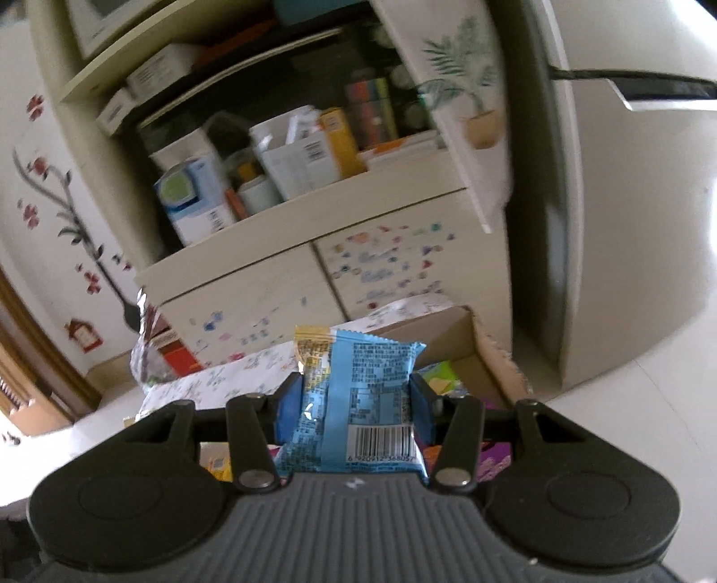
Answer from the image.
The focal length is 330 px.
Which is further off, the box @ 484,341 or the blue snack packet @ 359,395? -> the box
How much distance lies between the box @ 484,341 and the blue snack packet @ 359,395, point to point (inches)? -> 9.2 inches
How far into the scene is point 168,384, counting from the camera (inches)? -> 21.0 inches
Checking: how far is point 131,374 from my camera right now (inches)? -> 44.2 inches
how far away is point 508,160 from the camera in this shot
Answer in inches. -> 15.4 inches
